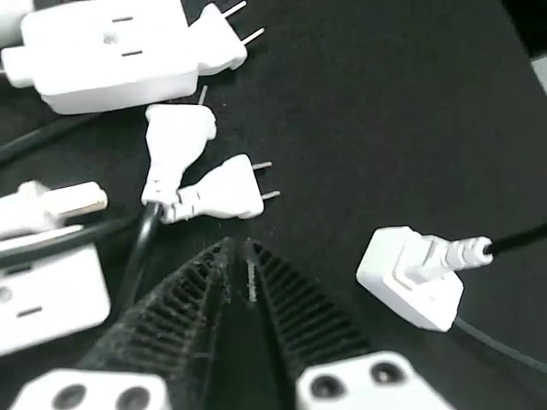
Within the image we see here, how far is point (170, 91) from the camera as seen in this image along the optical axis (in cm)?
13.2

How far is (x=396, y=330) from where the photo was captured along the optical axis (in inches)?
7.21

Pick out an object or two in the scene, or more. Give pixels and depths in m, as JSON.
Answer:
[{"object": "white outlet block", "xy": [111, 50], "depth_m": 0.118}]

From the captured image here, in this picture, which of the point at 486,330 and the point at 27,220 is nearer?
the point at 27,220

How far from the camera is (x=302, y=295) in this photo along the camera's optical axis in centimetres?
10.1

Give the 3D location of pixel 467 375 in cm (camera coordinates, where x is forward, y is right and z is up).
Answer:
(20.0, 10.2, -9.1)

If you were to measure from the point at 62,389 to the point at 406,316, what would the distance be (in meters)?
0.15

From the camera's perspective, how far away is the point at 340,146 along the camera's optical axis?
0.18 m

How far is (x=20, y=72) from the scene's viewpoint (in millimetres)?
114

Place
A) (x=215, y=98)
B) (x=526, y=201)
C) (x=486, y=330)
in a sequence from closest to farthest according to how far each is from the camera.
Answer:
(x=215, y=98), (x=486, y=330), (x=526, y=201)

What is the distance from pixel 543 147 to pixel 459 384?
160mm

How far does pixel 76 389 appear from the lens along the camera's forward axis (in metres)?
0.07

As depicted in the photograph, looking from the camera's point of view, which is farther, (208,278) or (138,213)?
(138,213)

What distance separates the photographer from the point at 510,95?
0.795 ft

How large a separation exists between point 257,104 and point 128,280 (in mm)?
87

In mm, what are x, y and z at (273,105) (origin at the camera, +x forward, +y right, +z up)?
(168, 2, 41)

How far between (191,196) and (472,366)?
17.3cm

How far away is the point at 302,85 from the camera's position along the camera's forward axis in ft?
0.57
